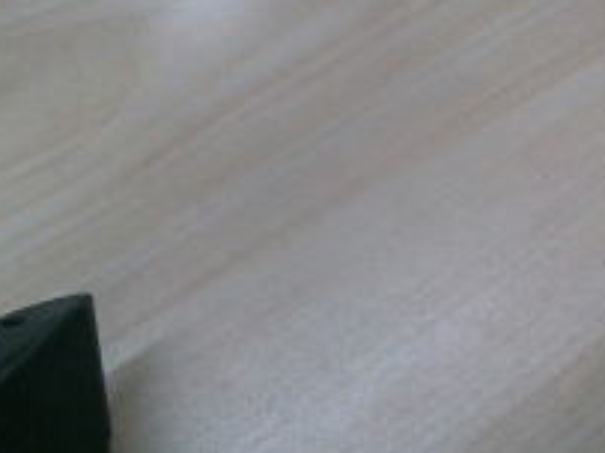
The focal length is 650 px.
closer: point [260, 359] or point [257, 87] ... point [260, 359]
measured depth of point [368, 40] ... 138 mm
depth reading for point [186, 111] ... 131 mm
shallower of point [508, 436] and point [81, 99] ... point [508, 436]
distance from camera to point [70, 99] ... 135 mm
